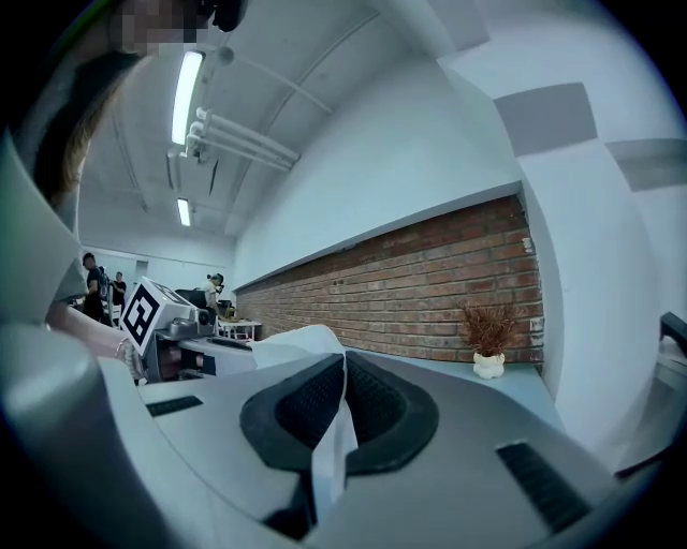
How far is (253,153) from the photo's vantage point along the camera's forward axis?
1.588 metres

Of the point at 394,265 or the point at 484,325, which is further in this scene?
the point at 394,265

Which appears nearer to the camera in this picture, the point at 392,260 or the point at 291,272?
the point at 392,260

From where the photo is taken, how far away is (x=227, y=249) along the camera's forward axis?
4.107 m

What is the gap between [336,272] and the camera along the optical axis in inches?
46.90

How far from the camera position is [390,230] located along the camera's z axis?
82.9 cm

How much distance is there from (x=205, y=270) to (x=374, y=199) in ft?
16.174

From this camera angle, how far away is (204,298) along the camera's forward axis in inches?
47.68

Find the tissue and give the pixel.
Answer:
[312,341]

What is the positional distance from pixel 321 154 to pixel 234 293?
4185 millimetres

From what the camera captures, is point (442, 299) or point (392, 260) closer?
point (442, 299)

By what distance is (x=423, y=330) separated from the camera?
70.5 cm

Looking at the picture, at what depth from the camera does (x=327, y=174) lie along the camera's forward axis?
1.202 m

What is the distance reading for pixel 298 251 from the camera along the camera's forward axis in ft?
4.447

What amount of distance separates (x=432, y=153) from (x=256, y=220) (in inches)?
119.34

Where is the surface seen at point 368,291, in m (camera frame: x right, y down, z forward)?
(0.139, 0.109, 0.967)

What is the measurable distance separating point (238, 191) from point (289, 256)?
2.302 m

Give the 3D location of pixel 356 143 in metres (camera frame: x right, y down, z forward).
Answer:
(0.083, -0.956, 1.000)
